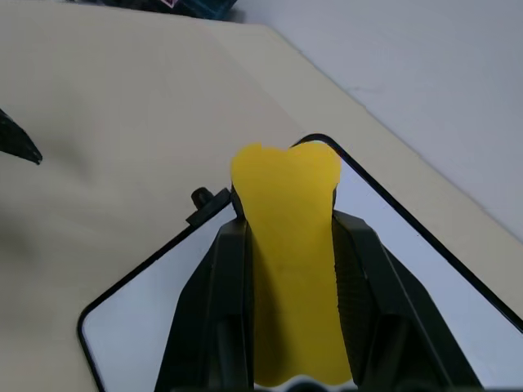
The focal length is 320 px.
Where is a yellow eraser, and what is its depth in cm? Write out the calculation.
Location: (288, 269)
Edge pixels: (285, 149), (296, 375)
Span in the image = sqrt((296 - 285)^2 + (375 - 149)^2) = 226 px
Physical span: about 6.5 cm
Depth = focal length * physical span / span in the image = 320 * 6.5 / 226 = 9.2 cm
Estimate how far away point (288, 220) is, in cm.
9.3
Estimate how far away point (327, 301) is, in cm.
8.9
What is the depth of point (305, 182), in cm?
9.5
